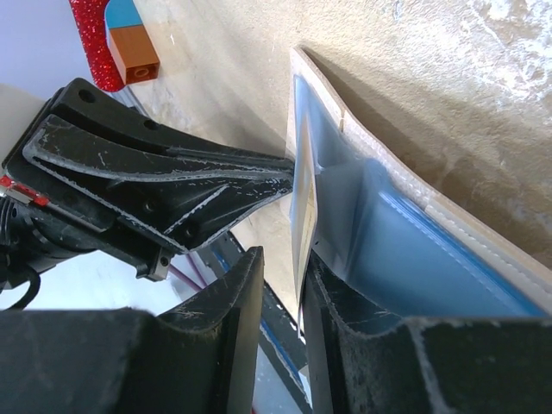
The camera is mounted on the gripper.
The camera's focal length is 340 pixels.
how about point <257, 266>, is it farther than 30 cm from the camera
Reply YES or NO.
NO.

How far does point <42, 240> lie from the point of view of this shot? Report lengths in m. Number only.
0.195

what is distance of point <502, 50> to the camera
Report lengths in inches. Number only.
3.5

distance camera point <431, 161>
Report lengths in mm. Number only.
118

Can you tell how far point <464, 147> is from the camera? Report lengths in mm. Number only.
106

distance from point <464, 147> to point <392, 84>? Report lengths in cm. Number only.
3.3

